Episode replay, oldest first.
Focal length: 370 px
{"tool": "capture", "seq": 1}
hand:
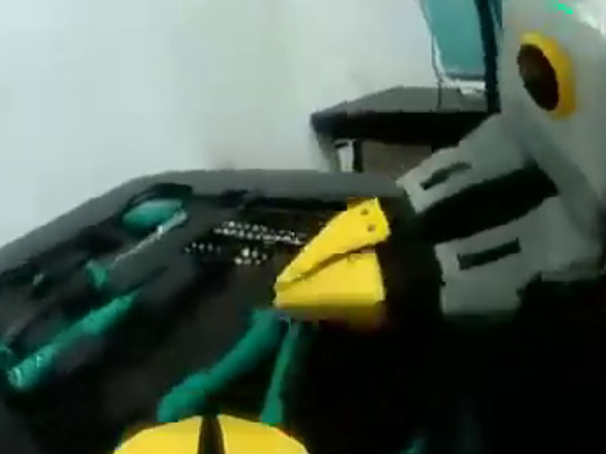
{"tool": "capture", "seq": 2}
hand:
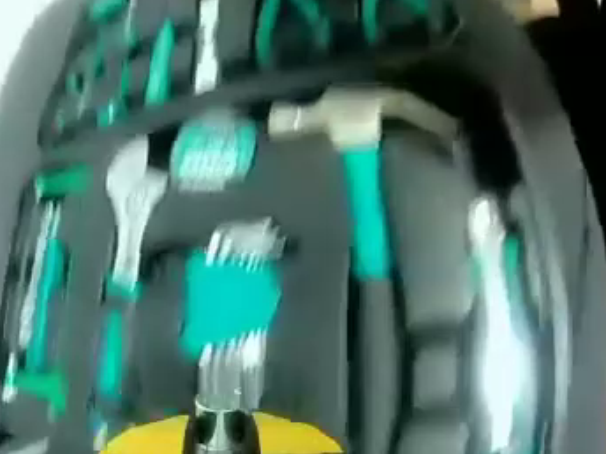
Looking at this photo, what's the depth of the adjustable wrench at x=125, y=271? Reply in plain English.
It's roughly 204 mm from the lens.
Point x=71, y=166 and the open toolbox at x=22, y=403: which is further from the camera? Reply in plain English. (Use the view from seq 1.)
Point x=71, y=166 is further.
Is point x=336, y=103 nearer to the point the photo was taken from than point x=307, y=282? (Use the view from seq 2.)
no
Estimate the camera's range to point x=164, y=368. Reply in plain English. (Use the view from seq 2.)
Around 175 mm.
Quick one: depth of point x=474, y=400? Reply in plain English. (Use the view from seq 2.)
Maybe 140 mm.
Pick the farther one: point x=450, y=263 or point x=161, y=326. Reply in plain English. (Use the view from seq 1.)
point x=161, y=326
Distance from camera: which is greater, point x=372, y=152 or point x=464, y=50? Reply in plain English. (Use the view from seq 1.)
point x=372, y=152
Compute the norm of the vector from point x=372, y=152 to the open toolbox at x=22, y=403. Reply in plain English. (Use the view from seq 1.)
Close to 1290 mm.
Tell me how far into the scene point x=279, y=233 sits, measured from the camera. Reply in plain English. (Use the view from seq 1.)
Approximately 278 mm.
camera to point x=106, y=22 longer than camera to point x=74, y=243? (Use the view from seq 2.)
yes
